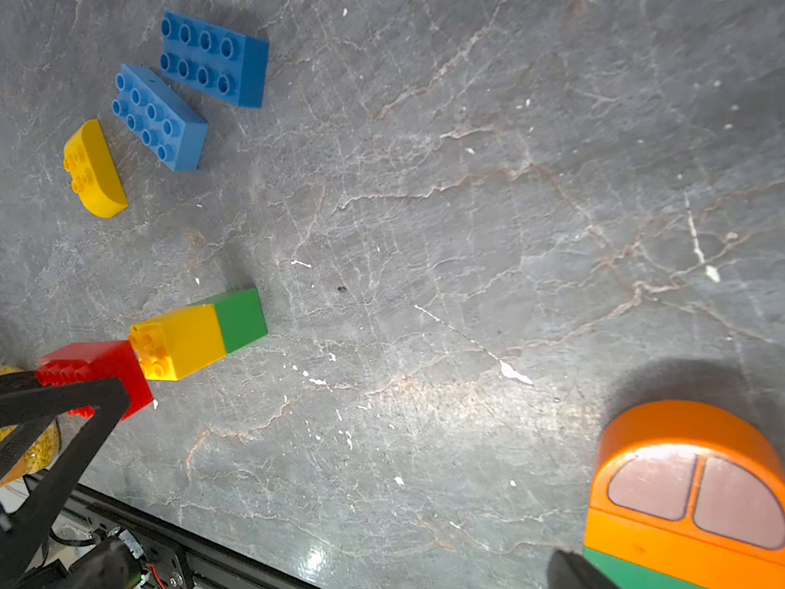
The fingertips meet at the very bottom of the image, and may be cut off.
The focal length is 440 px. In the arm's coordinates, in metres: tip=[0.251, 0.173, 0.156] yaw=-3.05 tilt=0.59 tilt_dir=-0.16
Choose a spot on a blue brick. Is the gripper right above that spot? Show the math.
Blue brick: at (158, 116)
Where the gripper would land: (510, 353)
Gap right in the image ≈ -0.217 m
Gap up in the image ≈ 0.107 m
Image right, in the arm's axes = (cos(yaw), sin(yaw)) = (cos(-3.05), sin(-3.05)) = (-0.996, -0.091)
Image up, in the arm's axes = (-sin(yaw), cos(yaw)) = (0.091, -0.996)
Move = gap right · image right + gap up · image up = -0.217 · (-0.996, -0.091) + 0.107 · (0.091, -0.996) = (0.226, -0.087) m
New position = tip + move = (0.251, 0.173) + (0.226, -0.087) = (0.477, 0.086) m
Length of the move = √(0.226² + (-0.087)²) = 0.242 m
Lined up (within 0.02 m)? 0.242 ≥ 0.02, so no
